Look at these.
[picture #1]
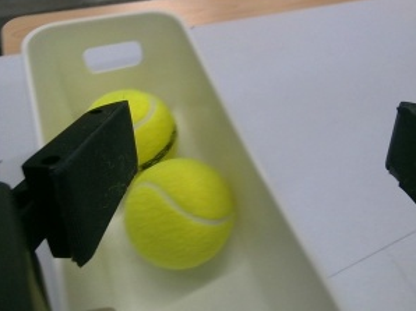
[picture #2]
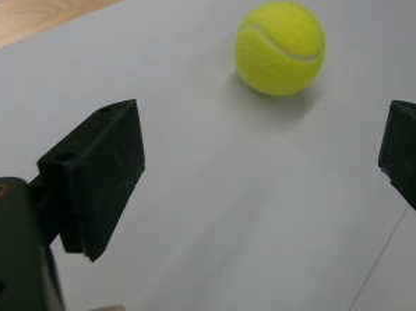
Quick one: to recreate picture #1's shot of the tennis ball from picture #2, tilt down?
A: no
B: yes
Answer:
A
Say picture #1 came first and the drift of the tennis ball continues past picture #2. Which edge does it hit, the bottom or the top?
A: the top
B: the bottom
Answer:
A
